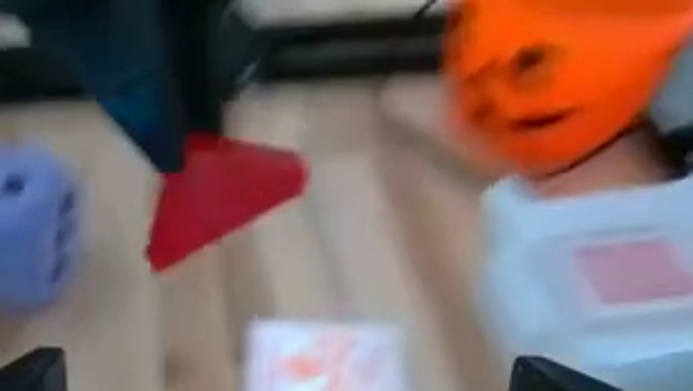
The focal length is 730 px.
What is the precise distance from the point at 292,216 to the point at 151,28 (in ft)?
1.055

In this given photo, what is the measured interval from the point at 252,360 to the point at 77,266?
149mm

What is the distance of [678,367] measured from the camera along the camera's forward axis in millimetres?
403

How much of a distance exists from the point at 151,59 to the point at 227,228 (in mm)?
69

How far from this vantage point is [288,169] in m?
0.270

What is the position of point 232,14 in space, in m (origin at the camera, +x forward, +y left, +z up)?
(0.297, 0.047, 0.073)

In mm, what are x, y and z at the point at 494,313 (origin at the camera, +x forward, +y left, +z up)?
(484, -92, -76)

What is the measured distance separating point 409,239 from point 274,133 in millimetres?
153

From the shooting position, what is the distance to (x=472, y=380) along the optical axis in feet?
1.520

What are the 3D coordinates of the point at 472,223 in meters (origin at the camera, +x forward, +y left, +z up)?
(0.565, -0.090, -0.022)

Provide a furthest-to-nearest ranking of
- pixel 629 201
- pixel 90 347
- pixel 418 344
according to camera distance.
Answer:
1. pixel 629 201
2. pixel 418 344
3. pixel 90 347

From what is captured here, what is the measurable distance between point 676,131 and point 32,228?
0.491m

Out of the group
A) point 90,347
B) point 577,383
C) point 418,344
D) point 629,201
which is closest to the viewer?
point 577,383

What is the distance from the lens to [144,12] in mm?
234

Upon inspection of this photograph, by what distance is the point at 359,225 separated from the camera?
1.809 ft

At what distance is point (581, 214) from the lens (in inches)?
20.46

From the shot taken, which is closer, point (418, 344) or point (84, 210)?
point (418, 344)

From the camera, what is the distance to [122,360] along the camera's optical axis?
1.441 ft

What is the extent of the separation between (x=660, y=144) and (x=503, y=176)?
0.130 m

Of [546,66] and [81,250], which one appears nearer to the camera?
[81,250]

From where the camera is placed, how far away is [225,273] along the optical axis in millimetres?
501

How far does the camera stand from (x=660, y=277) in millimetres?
514

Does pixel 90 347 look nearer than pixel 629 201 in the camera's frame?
Yes
